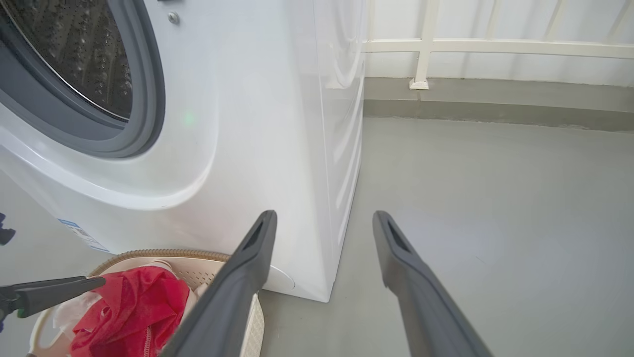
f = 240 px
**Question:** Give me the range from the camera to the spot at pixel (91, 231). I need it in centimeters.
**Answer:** Approximately 50.8 cm.

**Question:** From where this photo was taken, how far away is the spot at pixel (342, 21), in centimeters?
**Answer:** I'd estimate 28.3 cm.

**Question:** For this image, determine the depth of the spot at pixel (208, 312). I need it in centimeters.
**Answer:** Its depth is about 6.1 cm.

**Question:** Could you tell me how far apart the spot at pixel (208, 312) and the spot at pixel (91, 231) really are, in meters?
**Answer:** Around 0.636 m, point to point.

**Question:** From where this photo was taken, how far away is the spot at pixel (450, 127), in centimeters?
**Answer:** About 92.3 cm from the camera.

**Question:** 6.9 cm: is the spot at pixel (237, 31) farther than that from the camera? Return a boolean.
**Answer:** True

